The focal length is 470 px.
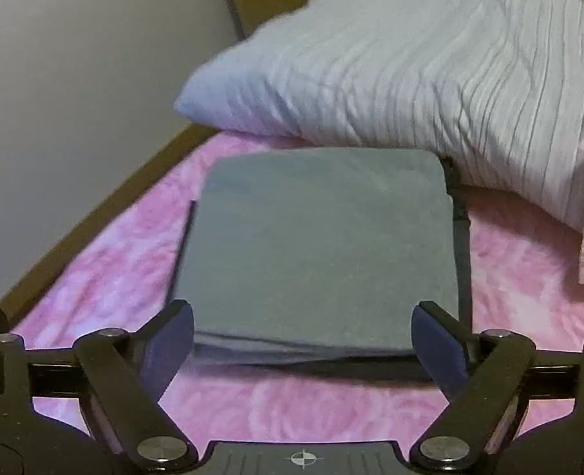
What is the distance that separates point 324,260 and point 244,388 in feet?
0.54

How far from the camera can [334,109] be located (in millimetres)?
627

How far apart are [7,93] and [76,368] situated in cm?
138.4

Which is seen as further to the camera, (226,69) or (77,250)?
(77,250)

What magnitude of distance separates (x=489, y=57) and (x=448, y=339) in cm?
58.2

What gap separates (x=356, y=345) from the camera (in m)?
0.41

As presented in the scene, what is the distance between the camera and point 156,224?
0.67 m

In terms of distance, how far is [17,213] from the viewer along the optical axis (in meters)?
1.33

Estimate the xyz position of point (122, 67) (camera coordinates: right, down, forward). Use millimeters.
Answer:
(-551, -536, 1394)

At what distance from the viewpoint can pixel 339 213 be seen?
19.73 inches

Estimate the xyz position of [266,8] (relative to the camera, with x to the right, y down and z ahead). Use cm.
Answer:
(-9.7, -84.2, 160.6)

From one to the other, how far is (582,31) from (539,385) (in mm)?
701

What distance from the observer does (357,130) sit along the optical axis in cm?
61.4

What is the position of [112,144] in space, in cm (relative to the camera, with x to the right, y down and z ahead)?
(-60.5, -30.3, 149.4)

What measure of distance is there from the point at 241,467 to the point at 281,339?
373 mm

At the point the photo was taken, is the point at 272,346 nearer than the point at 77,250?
Yes

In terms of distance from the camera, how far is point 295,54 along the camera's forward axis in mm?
688

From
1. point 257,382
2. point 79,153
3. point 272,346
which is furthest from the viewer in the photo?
point 79,153

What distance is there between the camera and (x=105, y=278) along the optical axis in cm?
62.7

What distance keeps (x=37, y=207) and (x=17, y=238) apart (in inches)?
4.84

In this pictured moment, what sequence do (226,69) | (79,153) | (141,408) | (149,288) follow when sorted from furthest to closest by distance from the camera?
(79,153) → (226,69) → (149,288) → (141,408)

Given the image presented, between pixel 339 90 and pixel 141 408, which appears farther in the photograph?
pixel 339 90

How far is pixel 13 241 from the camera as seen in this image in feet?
4.43
